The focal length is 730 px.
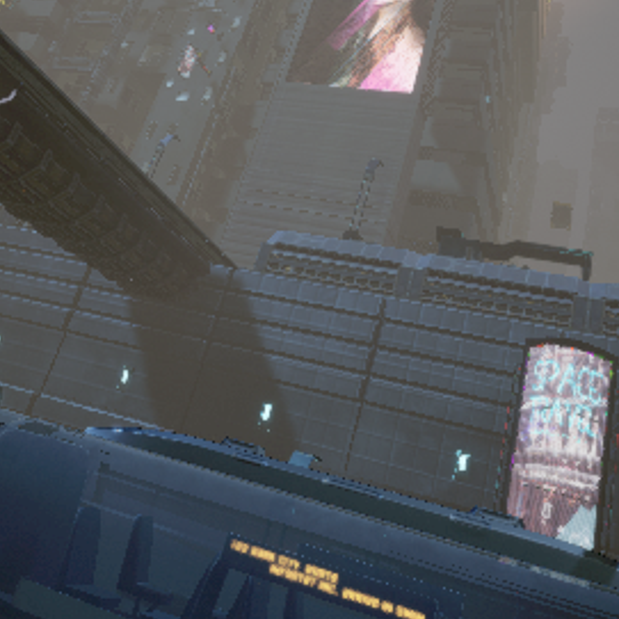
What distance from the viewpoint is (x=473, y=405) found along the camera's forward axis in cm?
2394

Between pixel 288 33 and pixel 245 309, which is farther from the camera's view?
pixel 288 33

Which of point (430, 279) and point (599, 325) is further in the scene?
point (430, 279)

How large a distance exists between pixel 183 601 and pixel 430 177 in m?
35.8

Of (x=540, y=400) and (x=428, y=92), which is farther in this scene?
(x=428, y=92)

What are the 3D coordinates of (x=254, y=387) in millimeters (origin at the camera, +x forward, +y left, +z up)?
(26425, 1852, -2465)

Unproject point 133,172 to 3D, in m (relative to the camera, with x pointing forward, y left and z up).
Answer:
(21.34, 5.17, 4.09)

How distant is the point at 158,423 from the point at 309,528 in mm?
6628

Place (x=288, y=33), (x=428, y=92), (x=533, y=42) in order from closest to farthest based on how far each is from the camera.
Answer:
(x=428, y=92) → (x=288, y=33) → (x=533, y=42)

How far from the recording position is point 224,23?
159 ft

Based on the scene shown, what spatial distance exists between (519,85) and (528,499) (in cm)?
5147

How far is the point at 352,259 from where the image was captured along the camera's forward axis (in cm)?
2719

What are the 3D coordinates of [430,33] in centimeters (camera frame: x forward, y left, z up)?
(4176, -736, 1671)

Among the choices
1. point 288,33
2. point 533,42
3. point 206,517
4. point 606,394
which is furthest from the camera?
point 533,42

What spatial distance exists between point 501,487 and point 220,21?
124ft

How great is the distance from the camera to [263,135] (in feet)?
140

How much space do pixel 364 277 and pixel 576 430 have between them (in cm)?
857

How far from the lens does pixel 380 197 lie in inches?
1551

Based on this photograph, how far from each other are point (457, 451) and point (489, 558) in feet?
9.85

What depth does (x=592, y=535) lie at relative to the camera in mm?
21684

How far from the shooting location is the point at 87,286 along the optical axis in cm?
2965

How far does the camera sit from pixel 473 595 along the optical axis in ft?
73.9

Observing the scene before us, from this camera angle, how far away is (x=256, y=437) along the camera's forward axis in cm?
2588
